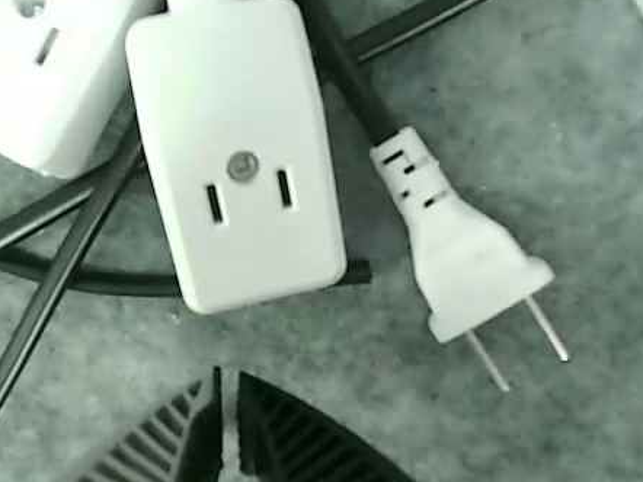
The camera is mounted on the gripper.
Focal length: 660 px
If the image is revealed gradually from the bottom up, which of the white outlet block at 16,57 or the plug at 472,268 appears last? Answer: the white outlet block
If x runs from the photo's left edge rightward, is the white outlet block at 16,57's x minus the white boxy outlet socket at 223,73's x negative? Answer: yes
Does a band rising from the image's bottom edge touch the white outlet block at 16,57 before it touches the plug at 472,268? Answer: no
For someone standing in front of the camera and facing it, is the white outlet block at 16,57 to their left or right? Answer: right
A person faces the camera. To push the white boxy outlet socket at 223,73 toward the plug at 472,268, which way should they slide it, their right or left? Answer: left
